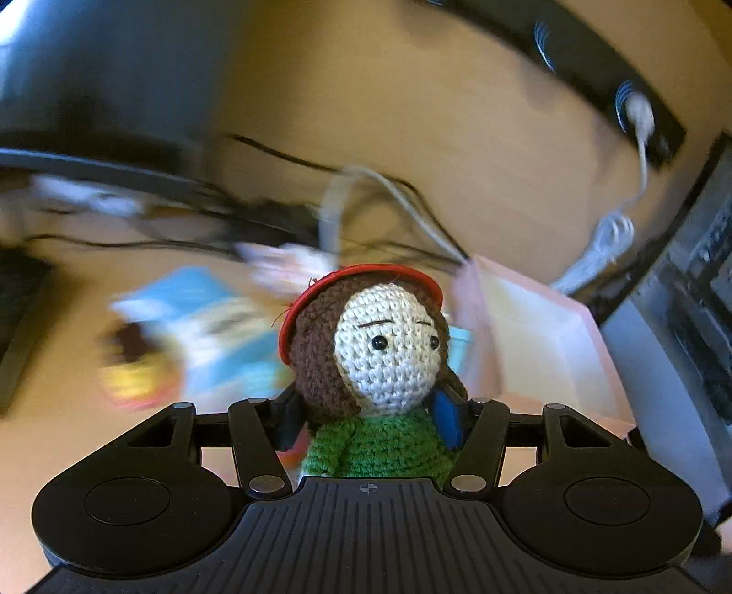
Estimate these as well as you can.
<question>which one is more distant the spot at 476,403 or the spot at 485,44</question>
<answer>Of the spot at 476,403 and the spot at 485,44, the more remote from the camera is the spot at 485,44.</answer>
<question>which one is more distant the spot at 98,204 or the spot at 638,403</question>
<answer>Of the spot at 98,204 and the spot at 638,403, the more remote from the camera is the spot at 638,403.</answer>
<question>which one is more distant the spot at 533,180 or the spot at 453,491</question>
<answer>Of the spot at 533,180 and the spot at 453,491, the more remote from the camera is the spot at 533,180.</answer>
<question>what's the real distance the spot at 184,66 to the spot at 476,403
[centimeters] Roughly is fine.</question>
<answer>A string stretched from the spot at 184,66 to the spot at 476,403 would measure 26 centimeters.</answer>
